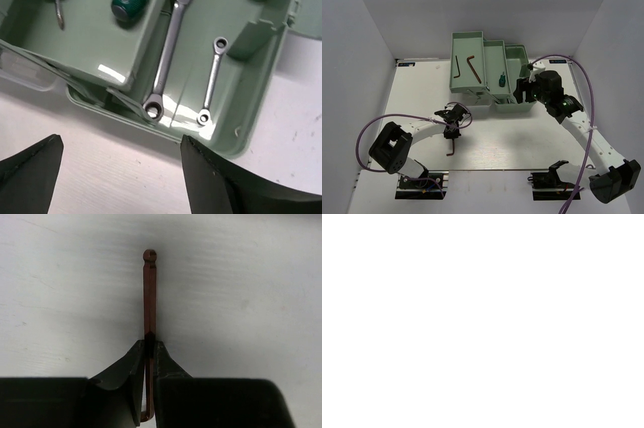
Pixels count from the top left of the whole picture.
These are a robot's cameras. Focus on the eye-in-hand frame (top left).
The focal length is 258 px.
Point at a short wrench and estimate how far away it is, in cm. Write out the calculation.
Location: (213, 80)
Endpoints: (202, 126), (222, 37)
Size in the image = sqrt((222 - 202)^2 + (126 - 37)^2) = 91 px
True size: about 14.2 cm
Distance from the camera = focal length * true size / size in the image = 258 * 14.2 / 91 = 40.3 cm
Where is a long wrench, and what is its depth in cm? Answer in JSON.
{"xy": [168, 51], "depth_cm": 39.2}
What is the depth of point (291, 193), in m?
0.070
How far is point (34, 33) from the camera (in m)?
0.296
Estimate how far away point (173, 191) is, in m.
0.372
